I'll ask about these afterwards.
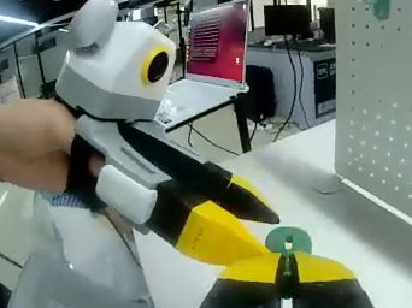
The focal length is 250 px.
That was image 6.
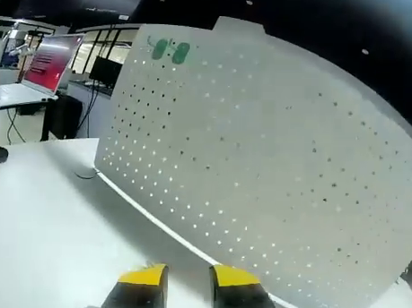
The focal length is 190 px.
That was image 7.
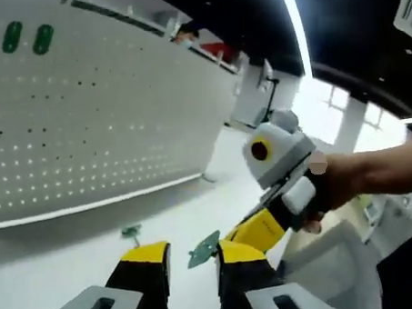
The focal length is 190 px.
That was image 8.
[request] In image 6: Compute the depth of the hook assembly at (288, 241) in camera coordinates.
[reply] About 0.13m.
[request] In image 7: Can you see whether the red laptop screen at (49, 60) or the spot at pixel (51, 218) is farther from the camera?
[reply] The red laptop screen at (49, 60).
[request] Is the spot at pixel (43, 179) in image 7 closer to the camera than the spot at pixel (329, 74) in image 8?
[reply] Yes.
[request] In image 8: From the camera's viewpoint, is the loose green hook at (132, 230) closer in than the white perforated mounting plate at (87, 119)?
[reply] No.
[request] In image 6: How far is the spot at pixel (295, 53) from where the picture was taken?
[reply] About 2.07m.
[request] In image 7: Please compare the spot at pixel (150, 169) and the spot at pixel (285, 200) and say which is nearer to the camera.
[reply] The spot at pixel (285, 200).
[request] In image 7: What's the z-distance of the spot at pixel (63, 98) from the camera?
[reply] About 1.92m.
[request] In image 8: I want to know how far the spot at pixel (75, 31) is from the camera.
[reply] About 0.19m.
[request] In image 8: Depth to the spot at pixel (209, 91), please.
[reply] About 0.53m.
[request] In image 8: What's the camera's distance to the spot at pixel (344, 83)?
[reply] About 3.95m.
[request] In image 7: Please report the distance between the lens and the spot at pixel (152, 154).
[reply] About 0.34m.
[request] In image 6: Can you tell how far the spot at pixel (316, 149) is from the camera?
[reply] About 0.54m.
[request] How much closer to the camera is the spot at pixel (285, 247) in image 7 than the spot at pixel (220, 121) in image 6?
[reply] 2.57m.
